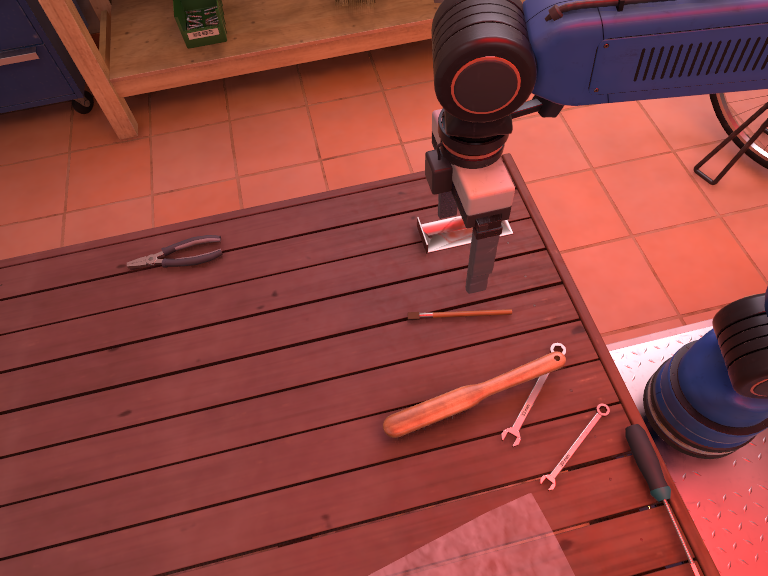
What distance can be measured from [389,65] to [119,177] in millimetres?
1122

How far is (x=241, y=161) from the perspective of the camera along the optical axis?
2.07 metres

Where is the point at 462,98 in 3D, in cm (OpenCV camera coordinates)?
(6.5, -15.7, 47.5)

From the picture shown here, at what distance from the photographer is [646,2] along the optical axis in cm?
43.0

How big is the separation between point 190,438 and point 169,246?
0.33m

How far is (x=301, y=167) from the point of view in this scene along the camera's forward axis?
2.04 meters

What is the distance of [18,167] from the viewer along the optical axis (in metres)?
2.10

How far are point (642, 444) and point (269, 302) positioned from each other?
22.34 inches

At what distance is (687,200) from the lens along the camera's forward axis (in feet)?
6.17

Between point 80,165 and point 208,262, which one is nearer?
point 208,262

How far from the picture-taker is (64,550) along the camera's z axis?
0.72 meters

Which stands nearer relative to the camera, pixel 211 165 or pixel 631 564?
pixel 631 564

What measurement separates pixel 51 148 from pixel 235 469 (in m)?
1.90

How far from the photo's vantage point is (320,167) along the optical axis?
6.675ft

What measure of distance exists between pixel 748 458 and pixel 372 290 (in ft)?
2.91

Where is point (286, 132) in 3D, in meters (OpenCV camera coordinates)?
(-0.363, -0.579, 2.136)

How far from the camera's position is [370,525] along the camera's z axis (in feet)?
2.37

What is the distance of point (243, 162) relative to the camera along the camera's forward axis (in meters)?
2.06

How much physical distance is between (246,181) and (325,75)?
60.8cm

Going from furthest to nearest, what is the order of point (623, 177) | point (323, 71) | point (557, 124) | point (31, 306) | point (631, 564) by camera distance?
point (323, 71)
point (557, 124)
point (623, 177)
point (31, 306)
point (631, 564)

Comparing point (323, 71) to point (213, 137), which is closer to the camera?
point (213, 137)

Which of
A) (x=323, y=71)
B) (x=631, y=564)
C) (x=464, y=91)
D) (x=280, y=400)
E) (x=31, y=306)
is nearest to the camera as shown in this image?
(x=464, y=91)

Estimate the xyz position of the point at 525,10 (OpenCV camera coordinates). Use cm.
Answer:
(11.7, -22.9, 47.2)
